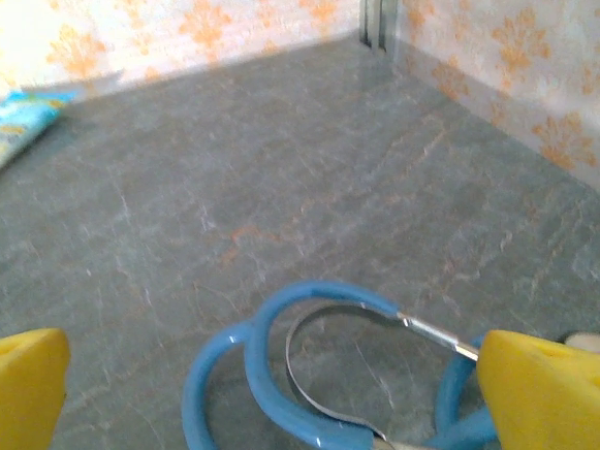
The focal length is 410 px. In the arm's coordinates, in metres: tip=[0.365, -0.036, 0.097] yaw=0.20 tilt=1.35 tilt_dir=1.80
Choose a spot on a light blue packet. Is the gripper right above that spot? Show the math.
Light blue packet: pixel (4, 129)
Going straight down, the gripper lands at: (297, 439)
Gap right in the image ≈ -0.243 m
Gap up in the image ≈ 0.260 m
Image right, in the arm's axes = (cos(yaw), sin(yaw)) = (cos(0.20), sin(0.20)) = (0.980, 0.199)
Image up, in the arm's axes = (-sin(yaw), cos(yaw)) = (-0.199, 0.980)
Move = gap right × image right + gap up × image up = -0.243 × (0.980, 0.199) + 0.260 × (-0.199, 0.980) = (-0.290, 0.206) m
Goal = tip + move = (0.365, -0.036) + (-0.290, 0.206) = (0.075, 0.170) m
Distance to move = √((-0.290)² + 0.206²) = 0.356 m
Lined up (within 0.02 m)? 0.356 ≥ 0.02, so no
